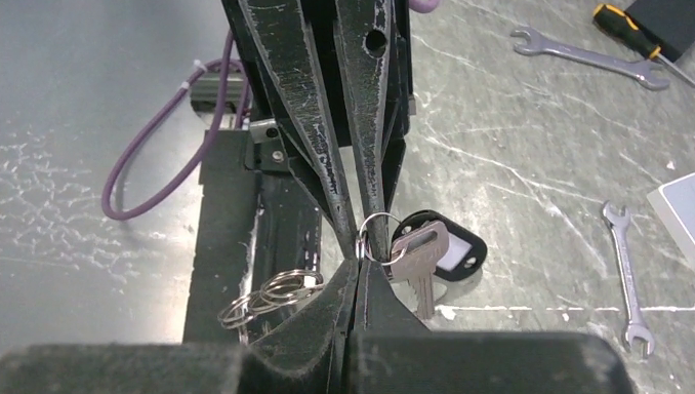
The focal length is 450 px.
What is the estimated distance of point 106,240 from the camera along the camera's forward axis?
1.443 feet

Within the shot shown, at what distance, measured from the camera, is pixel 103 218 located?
44.9 cm

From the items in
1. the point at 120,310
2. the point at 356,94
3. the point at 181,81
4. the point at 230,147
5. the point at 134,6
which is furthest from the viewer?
the point at 134,6

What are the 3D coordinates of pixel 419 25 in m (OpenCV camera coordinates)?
(0.097, -0.227, 0.590)

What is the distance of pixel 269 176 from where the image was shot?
47.9cm

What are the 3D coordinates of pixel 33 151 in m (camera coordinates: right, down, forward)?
(-0.317, -0.046, 0.473)

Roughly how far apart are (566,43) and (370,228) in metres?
0.577

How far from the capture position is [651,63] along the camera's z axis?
592 millimetres

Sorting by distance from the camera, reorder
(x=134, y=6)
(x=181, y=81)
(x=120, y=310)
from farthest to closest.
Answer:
(x=134, y=6) → (x=181, y=81) → (x=120, y=310)

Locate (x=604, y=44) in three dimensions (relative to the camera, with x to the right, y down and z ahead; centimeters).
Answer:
(36.1, -21.4, 60.4)

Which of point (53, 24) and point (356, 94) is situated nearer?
point (356, 94)

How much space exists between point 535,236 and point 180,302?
0.370 metres

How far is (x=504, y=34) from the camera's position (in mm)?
597

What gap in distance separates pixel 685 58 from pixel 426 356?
0.777m

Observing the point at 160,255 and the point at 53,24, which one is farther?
the point at 53,24

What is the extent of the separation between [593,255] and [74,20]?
0.653 m

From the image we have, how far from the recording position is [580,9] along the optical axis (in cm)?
62.9

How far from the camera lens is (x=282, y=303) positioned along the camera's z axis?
1.374 feet

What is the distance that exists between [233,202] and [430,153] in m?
0.224

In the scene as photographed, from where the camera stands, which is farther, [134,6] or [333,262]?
[134,6]

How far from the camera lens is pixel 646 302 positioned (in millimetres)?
452

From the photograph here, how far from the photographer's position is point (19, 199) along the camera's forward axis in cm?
45.2

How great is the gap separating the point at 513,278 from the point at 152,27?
1.658 ft
